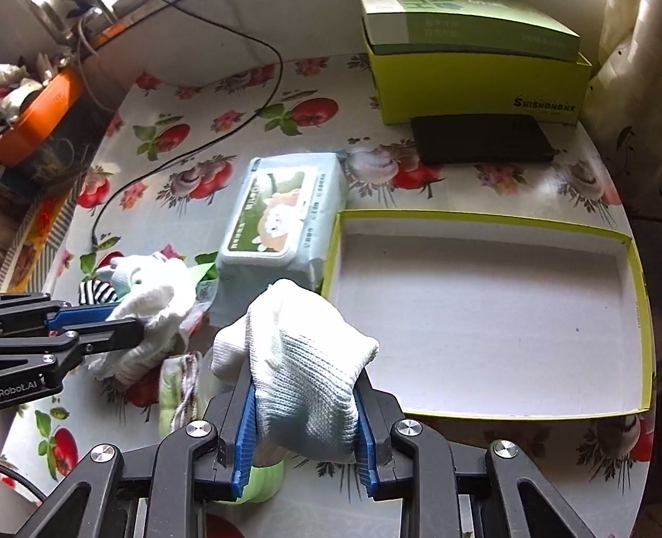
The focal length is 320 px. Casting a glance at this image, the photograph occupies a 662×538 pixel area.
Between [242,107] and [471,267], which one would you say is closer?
[471,267]

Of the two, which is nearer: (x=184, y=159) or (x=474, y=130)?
(x=474, y=130)

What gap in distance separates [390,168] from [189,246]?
23.8 cm

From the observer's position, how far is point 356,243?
0.291 meters

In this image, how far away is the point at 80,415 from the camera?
0.274 m

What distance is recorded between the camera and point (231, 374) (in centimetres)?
12.0

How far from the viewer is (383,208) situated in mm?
306

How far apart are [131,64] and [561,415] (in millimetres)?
805

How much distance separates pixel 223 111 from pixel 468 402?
1.695ft

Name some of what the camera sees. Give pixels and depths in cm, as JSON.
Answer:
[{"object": "tray", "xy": [484, 305], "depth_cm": 23.9}, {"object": "wipes pack", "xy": [280, 221], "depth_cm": 23.9}, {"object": "white glove", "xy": [301, 352], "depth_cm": 10.3}]

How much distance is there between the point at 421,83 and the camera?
0.304 m

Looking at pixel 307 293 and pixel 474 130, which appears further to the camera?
pixel 474 130

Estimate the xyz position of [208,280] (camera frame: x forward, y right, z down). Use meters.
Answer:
(0.274, -0.109, 0.010)

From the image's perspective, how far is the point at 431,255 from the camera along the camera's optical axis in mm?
269

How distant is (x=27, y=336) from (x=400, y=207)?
0.327 meters

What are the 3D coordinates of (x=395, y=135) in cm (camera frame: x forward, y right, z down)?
(35.1, 7.8, -15.6)

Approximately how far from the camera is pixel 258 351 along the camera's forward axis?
0.351 ft

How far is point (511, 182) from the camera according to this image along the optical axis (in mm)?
289
